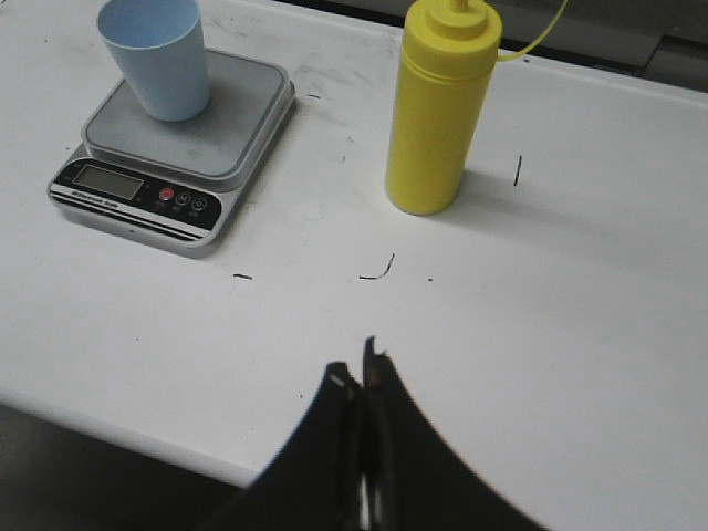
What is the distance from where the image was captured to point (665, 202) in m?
0.479

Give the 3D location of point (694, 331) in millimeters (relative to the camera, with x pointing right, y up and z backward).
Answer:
(257, -59, -412)

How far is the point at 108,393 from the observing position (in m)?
0.374

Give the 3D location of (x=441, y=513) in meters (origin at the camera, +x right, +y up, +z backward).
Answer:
(0.010, -0.030, -0.063)

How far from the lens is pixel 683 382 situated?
1.278 ft

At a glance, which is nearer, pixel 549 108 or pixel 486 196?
pixel 486 196

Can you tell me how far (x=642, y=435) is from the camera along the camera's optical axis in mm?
368

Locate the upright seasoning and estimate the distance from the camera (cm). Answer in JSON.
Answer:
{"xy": [439, 111], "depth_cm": 36.3}

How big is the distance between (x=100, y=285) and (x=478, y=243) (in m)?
0.300

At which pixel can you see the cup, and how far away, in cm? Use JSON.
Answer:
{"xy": [156, 56], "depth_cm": 39.3}

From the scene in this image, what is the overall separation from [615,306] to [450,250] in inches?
5.17

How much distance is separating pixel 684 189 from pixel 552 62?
188 millimetres

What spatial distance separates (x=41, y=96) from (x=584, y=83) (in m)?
0.538

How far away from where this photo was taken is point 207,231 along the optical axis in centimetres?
42.4

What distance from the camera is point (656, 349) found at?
0.403 metres

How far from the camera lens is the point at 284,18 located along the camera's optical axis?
1.990ft

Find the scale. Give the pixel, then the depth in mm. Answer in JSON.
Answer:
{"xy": [178, 145], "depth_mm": 450}

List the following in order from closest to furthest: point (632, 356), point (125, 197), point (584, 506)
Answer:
1. point (584, 506)
2. point (632, 356)
3. point (125, 197)

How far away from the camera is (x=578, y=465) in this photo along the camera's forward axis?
357 mm

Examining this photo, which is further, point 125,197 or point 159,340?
point 125,197
